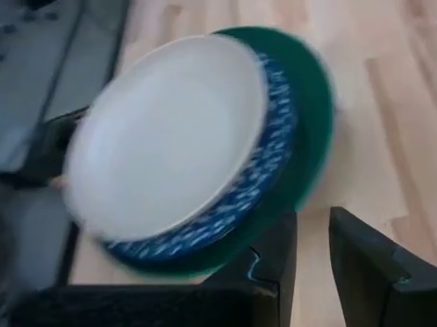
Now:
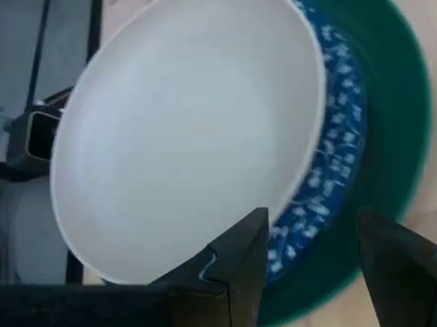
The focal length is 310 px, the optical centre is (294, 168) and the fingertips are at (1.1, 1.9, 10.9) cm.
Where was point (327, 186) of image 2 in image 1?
[261, 178]
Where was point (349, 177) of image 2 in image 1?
[276, 170]
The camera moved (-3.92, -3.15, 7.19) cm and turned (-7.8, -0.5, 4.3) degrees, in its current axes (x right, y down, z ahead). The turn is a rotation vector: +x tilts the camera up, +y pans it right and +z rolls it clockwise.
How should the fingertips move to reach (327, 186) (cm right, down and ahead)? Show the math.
In image 1: (261, 178)
Lens distortion: small
Corrected for the turn = (261, 178) rotated by (7.8, 0.5, -4.3) degrees = (263, 138)
Shift in x = 263 − 327 = -64 px
Pixels from centre = 263 − 294 = -31 px
Depth = (focal length × move right − pixels from centre × move ahead) ÷ shift = (310 × (-3.92) − (-31) × 7.19) ÷ (-64) = (-1215.2 − (-222.89)) ÷ (-64) = -992.31 ÷ (-64) = 15.5 cm
Right of the camera = (x − centre x) × depth ÷ focal length = (327 − 294) × 15.5 ÷ 310 = 1.6 cm
Down from the camera = (y − centre y) × depth ÷ focal length = (186 − 168) × 15.5 ÷ 310 = 0.9 cm
From the fingertips = (right, down, depth) − fingertips = (1.6, 0.9, 15.5) − (1.1, 1.9, 10.9) = (0.5, -1.0, 4.6) cm
Between the fingers? no
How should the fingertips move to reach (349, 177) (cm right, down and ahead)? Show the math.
In image 1: (276, 170)
Lens distortion: small
Corrected for the turn = (276, 170) rotated by (7.8, 0.5, -4.3) degrees = (277, 129)
Shift in x = 277 − 349 = -72 px
Pixels from centre = 277 − 294 = -17 px
Depth = (focal length × move right − pixels from centre × move ahead) ÷ shift = (310 × (-3.92) − (-17) × 7.19) ÷ (-72) = (-1215.2 − (-122.23)) ÷ (-72) = -1092.97 ÷ (-72) = 15.2 cm
Right of the camera = (x − centre x) × depth ÷ focal length = (349 − 294) × 15.2 ÷ 310 = 2.7 cm
Down from the camera = (y − centre y) × depth ÷ focal length = (177 − 168) × 15.2 ÷ 310 = 0.4 cm
From the fingertips = (right, down, depth) − fingertips = (2.7, 0.4, 15.2) − (1.1, 1.9, 10.9) = (1.6, -1.5, 4.3) cm
Between the fingers? no
